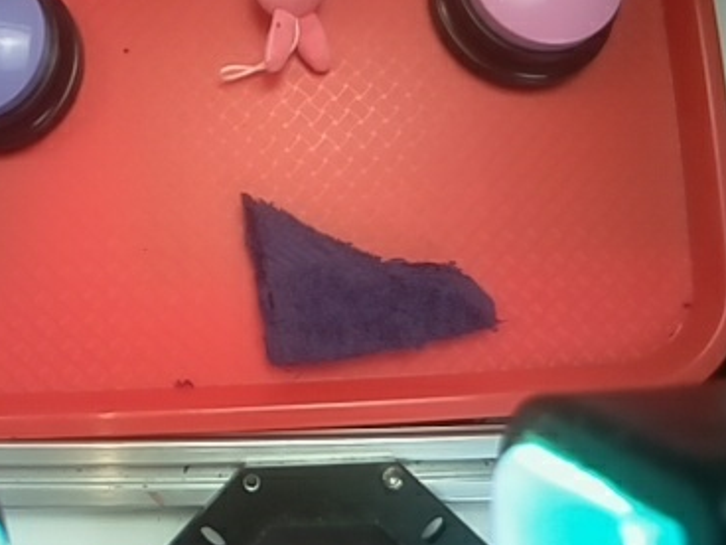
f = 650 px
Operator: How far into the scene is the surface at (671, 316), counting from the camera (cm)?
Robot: 32.7 cm
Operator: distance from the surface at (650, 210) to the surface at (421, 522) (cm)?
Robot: 18.3 cm
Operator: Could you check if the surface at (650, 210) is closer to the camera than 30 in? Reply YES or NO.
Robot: YES
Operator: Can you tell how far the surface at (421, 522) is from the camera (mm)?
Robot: 275 mm
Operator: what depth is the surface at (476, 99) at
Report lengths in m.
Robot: 0.317 m
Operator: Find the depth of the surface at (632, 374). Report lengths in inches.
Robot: 12.5 in
